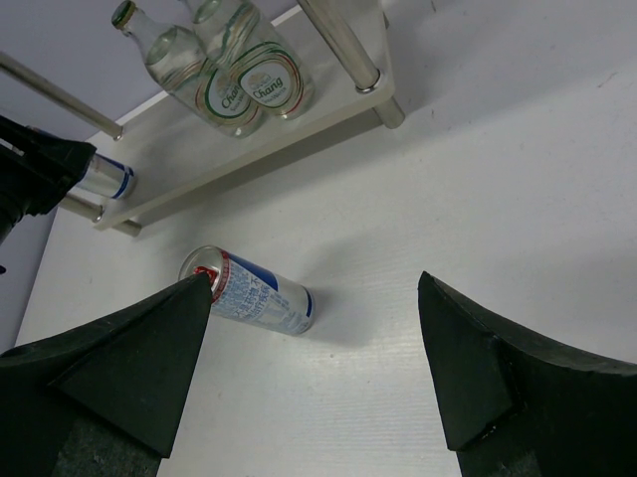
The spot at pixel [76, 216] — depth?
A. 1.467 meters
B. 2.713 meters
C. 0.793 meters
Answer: C.
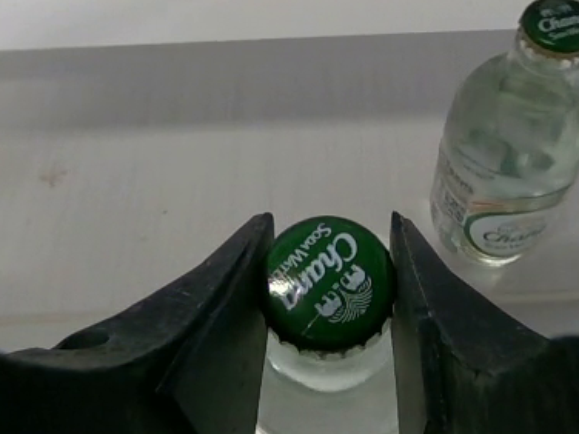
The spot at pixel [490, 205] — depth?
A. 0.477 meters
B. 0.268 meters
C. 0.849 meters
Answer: B.
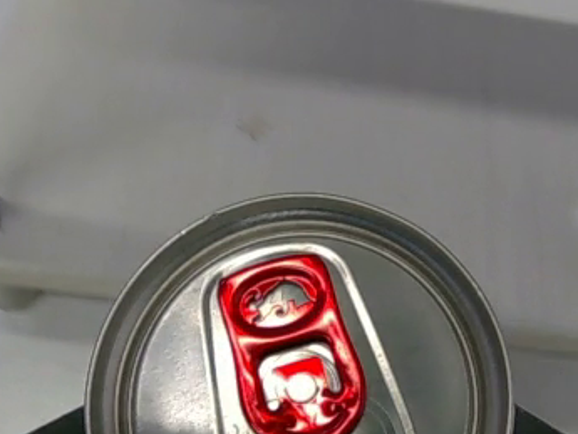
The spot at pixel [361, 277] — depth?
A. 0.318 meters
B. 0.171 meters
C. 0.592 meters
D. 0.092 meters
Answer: D.
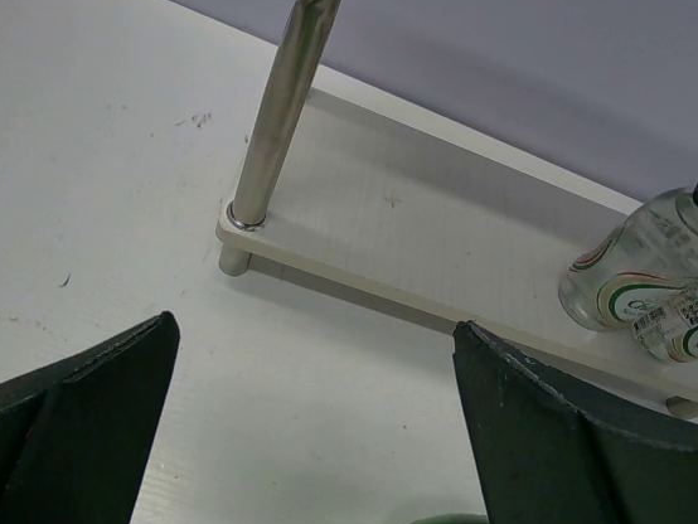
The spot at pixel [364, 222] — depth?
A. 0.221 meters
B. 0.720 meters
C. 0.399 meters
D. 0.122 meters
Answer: C.
